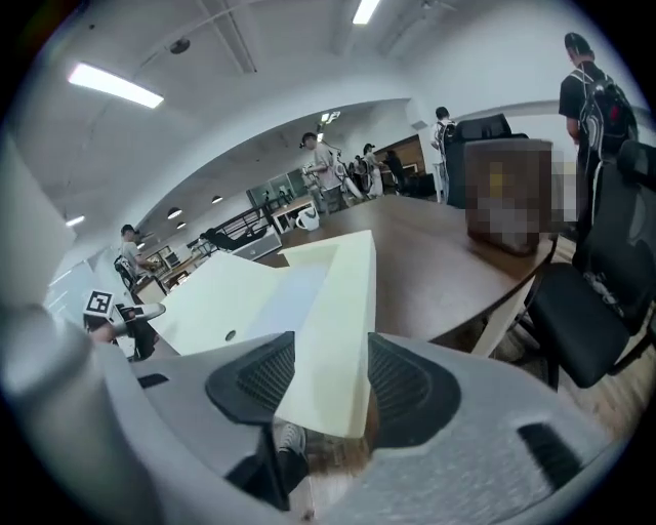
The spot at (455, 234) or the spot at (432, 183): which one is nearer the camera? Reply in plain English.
I'd say the spot at (455, 234).
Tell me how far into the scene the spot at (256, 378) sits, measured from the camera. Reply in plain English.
2.6 inches or so.
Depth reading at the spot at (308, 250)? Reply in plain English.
Approximately 13.8 inches.
